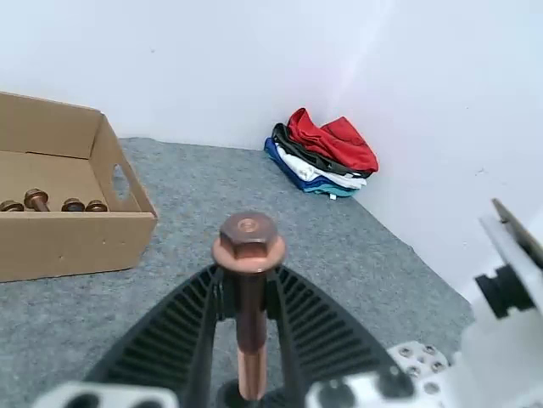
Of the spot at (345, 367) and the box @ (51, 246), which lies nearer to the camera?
the spot at (345, 367)
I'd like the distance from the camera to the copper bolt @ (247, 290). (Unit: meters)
0.115 meters
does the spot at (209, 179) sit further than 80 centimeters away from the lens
no
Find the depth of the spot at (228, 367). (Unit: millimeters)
294 millimeters
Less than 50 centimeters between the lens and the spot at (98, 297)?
yes
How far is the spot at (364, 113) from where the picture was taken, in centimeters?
70.2 centimeters
